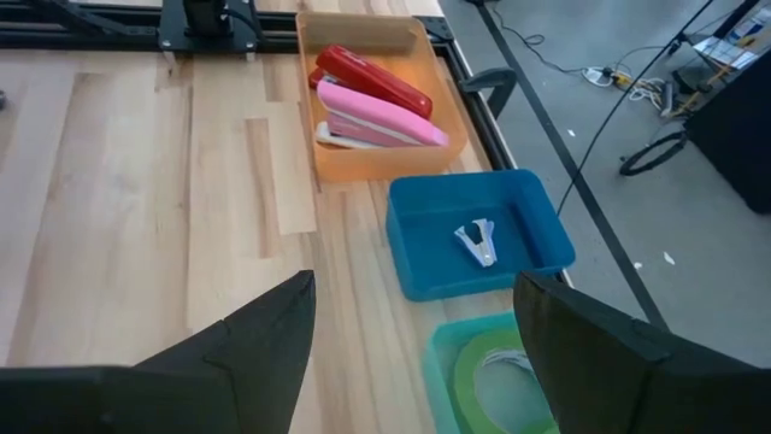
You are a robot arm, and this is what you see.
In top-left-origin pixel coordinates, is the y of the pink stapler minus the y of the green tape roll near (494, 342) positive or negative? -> negative
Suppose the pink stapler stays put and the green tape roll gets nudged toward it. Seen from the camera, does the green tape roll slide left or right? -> left
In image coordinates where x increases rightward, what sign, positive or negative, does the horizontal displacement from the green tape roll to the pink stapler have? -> negative
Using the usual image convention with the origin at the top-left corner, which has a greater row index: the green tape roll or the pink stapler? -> the green tape roll
